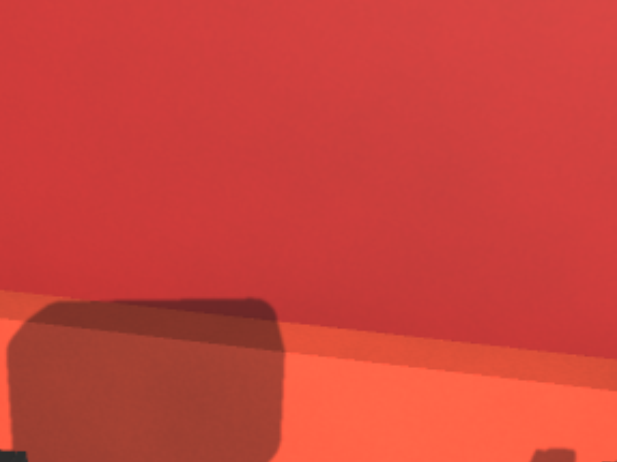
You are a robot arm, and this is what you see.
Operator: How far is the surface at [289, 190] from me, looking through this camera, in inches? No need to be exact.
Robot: Approximately 5 inches.
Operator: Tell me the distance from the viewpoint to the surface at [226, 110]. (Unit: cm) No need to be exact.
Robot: Approximately 11 centimetres.
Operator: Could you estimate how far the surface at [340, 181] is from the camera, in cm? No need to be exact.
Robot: Approximately 11 centimetres.
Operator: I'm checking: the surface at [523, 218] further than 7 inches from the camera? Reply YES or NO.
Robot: NO.
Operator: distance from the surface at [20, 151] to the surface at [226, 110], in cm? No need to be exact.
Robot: Approximately 3 centimetres.
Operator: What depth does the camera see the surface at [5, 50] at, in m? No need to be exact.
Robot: Approximately 0.12 metres.
